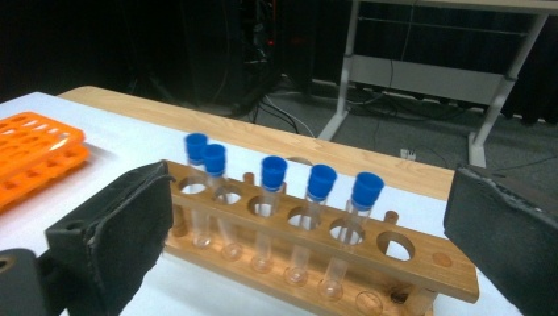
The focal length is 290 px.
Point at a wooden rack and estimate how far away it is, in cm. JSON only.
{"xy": [392, 286], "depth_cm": 23.1}
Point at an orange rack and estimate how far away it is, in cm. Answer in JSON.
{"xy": [44, 149], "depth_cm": 32.6}
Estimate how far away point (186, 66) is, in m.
1.456
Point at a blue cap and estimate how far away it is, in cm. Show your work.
Pixel: (323, 173)
Opposite edges: (312, 197), (327, 165)
Apparent span = √((327 − 312)² + (197 − 165)²) = 35 px
Actual span ≈ 2.2 cm
Distance = focal length × actual span ÷ apparent span = 290 × 2.2 ÷ 35 = 18.2 cm
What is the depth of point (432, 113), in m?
1.855
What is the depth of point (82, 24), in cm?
128.8
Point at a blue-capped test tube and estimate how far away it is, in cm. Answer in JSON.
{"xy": [369, 183], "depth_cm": 16.8}
